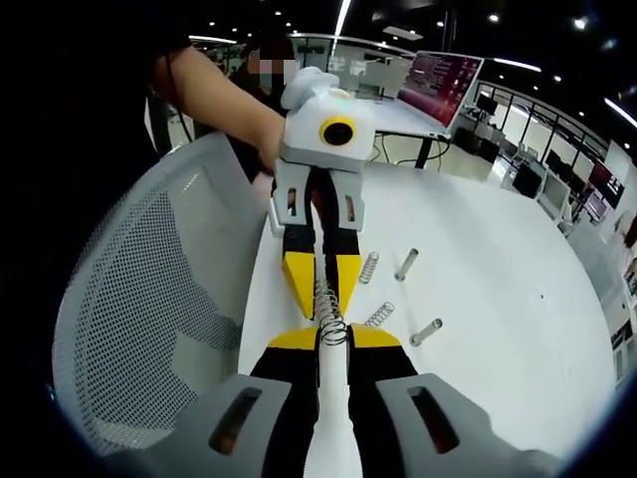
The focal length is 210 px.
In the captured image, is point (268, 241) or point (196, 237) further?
point (268, 241)

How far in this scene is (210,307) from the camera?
0.717ft

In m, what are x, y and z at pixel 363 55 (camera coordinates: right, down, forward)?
(0.915, -4.521, 3.807)

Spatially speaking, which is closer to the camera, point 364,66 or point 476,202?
point 476,202

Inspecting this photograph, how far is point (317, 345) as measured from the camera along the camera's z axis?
3.52 inches

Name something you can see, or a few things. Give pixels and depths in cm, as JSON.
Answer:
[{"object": "open laptop", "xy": [438, 75], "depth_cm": 40.8}]

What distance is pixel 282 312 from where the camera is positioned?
24.3 cm

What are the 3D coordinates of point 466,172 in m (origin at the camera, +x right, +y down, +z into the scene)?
(2.359, -1.069, 2.919)

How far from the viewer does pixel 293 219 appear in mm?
163

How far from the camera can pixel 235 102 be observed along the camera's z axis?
221mm

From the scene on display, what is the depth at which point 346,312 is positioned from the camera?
0.828 feet

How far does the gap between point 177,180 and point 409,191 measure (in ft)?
1.565

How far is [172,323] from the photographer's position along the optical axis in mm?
165

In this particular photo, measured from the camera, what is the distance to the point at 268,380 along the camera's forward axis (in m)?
0.057

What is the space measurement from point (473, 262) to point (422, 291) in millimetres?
152

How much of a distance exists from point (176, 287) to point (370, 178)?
466mm

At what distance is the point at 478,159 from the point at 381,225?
4.948m

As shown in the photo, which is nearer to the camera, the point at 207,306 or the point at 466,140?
the point at 207,306
